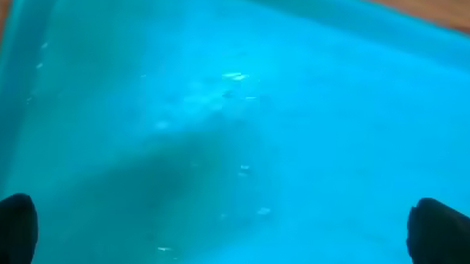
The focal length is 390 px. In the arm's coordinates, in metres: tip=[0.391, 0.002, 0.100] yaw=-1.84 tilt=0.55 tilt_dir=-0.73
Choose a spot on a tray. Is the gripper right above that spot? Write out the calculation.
Tray: at (230, 114)
Going straight down, the gripper lands at: (168, 152)
Error right in the picture ≈ 0.033 m
Error up in the picture ≈ 0.019 m
Picture right, in the arm's axes = (cos(yaw), sin(yaw)) = (cos(-1.84), sin(-1.84)) = (-0.266, -0.964)
Picture up, in the arm's axes = (-sin(yaw), cos(yaw)) = (0.964, -0.266)
Move = error right × picture right + error up × picture up = 0.033 × (-0.266, -0.964) + 0.019 × (0.964, -0.266) = (0.010, -0.037) m
Goal = tip + move = (0.391, 0.002) + (0.010, -0.037) = (0.401, -0.035) m
Distance to move = √(0.010² + (-0.037)²) = 0.038 m
Lined up (within 0.02 m)? 0.038 ≥ 0.02, so no
